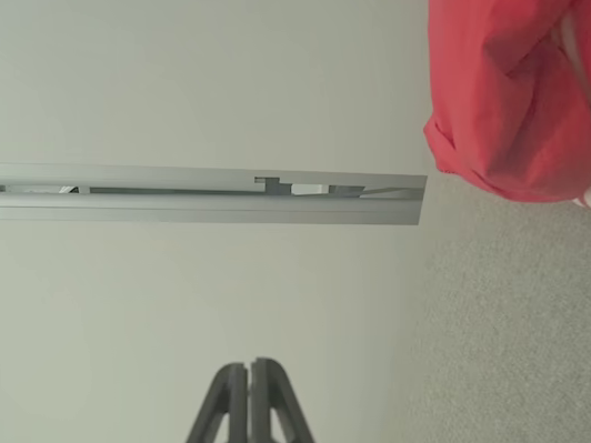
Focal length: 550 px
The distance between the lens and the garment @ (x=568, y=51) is 208 millimeters.
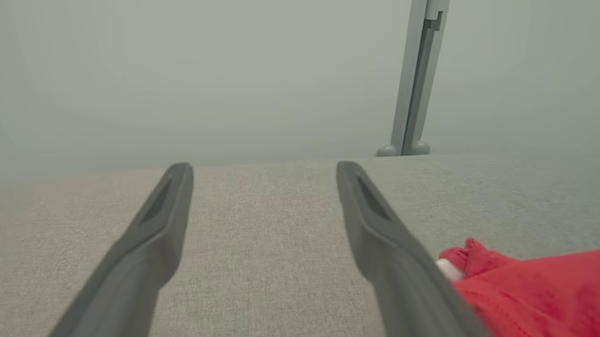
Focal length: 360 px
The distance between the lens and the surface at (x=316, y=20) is 626 millimeters.
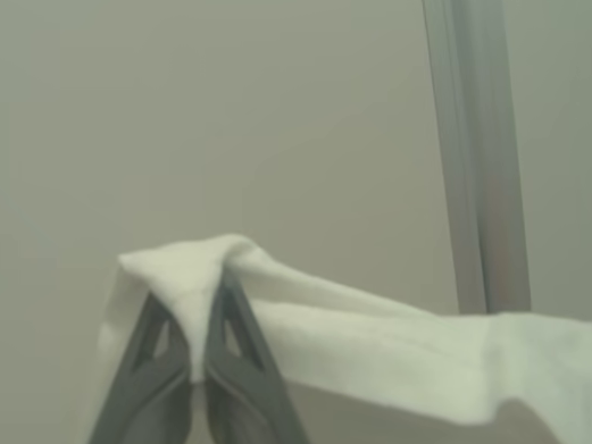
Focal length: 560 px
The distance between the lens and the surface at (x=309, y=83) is 459 millimeters.
